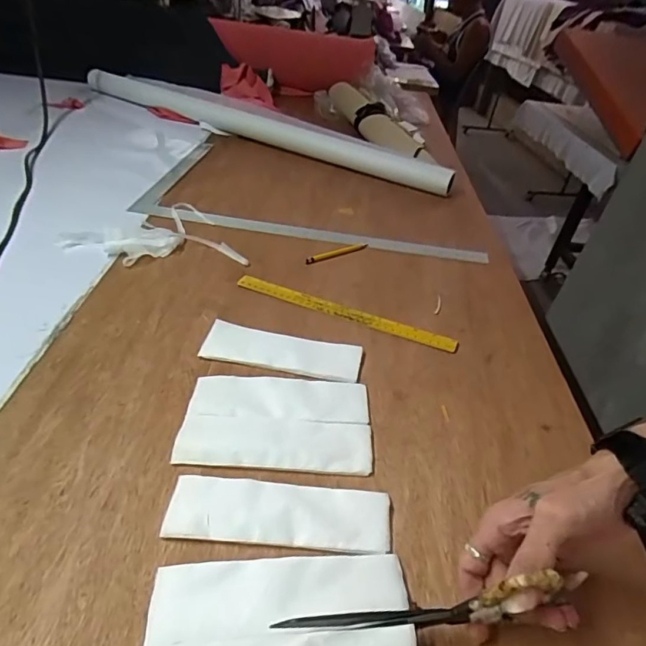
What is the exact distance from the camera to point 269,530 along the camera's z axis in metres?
0.381

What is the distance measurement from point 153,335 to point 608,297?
3.511 feet

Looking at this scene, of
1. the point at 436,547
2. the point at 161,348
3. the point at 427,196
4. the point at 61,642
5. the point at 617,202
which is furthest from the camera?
the point at 617,202

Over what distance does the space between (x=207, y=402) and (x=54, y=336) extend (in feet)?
0.714

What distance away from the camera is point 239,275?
680mm

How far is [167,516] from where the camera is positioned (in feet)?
1.243

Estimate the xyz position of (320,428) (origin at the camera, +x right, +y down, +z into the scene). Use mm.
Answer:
(-2, 106, 467)

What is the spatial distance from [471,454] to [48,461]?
400 millimetres

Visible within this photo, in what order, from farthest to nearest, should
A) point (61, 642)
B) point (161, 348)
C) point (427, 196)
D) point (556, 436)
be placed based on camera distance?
point (427, 196)
point (161, 348)
point (556, 436)
point (61, 642)

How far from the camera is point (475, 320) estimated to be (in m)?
0.647

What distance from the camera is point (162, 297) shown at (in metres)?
0.628

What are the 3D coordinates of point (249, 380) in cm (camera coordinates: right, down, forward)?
(-8.0, 6.3, 51.0)

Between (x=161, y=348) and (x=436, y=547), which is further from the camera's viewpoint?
(x=161, y=348)

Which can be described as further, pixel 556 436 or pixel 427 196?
pixel 427 196

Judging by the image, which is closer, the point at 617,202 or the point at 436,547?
the point at 436,547

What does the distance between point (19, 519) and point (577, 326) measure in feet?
4.212

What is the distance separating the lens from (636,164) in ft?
3.796

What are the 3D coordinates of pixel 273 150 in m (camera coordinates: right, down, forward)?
(-0.114, -0.396, 1.094)

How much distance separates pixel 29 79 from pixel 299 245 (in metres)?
1.005

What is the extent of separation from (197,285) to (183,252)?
0.287ft

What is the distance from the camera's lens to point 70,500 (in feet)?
1.297

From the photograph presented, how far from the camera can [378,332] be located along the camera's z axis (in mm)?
602

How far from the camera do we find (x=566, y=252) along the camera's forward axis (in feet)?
8.411
